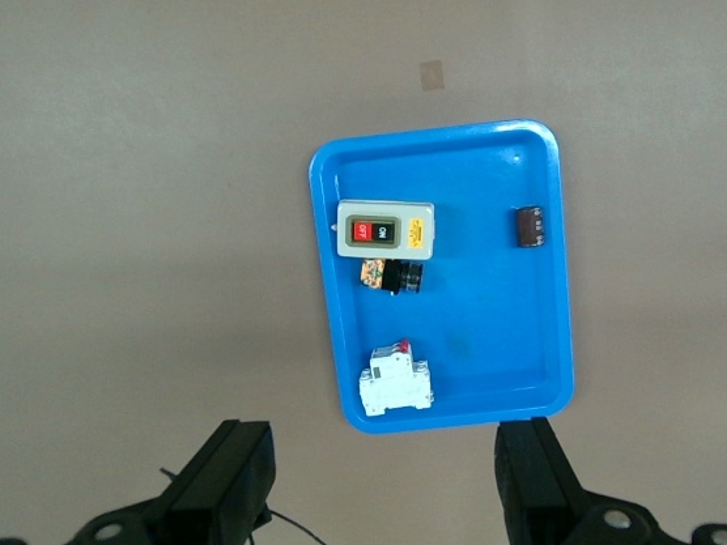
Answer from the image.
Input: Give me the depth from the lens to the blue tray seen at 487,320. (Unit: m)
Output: Around 0.586 m.
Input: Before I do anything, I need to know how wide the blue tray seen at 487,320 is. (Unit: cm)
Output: 26.1 cm wide.
